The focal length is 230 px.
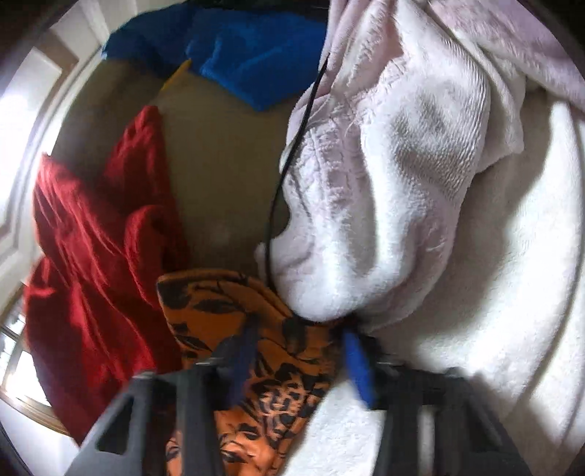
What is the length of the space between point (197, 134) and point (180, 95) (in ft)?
0.270

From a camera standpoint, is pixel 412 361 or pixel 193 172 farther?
pixel 193 172

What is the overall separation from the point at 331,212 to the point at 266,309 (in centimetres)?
5.5

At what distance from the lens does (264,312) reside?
10.4 cm

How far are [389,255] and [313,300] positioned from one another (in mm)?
38

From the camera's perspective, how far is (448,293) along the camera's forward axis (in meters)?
0.092

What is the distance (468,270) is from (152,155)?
24.1 cm

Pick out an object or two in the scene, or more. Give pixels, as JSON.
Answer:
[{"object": "blue cloth", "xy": [238, 61]}, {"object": "thin black cord", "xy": [291, 153]}, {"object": "pale pink fleece", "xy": [385, 183]}]

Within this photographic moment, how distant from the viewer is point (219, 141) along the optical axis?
17.3cm

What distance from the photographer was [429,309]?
3.81 inches

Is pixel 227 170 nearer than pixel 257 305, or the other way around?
pixel 257 305

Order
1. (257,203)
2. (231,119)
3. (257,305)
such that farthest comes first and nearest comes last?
1. (231,119)
2. (257,203)
3. (257,305)

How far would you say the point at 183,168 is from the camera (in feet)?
0.543

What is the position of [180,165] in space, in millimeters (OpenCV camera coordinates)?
(-94, -63, 167)

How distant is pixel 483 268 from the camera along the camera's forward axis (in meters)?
0.085

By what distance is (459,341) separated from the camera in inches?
3.25

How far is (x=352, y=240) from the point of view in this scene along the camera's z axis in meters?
0.081

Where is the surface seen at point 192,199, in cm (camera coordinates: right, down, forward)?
(-7.4, -3.0, 15.6)
